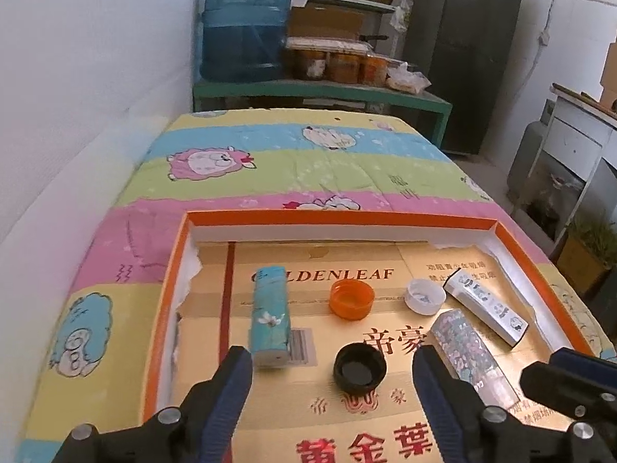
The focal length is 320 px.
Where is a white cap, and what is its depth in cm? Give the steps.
Pixel: (424, 295)
Edges: (405, 290), (444, 303)
Apparent size = √((444 - 405)² + (303 - 290)²) = 41 px
Actual size ≈ 3.1 cm
Depth = focal length · actual size / apparent size = 320 · 3.1 / 41 = 24.2 cm
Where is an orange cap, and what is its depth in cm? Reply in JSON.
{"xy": [350, 299], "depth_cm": 22.3}
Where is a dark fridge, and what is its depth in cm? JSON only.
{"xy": [469, 43], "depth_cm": 150.5}
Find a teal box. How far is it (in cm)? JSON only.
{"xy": [270, 315], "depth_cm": 19.2}
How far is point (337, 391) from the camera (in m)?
0.18
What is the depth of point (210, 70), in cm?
75.7
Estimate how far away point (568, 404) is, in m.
0.10
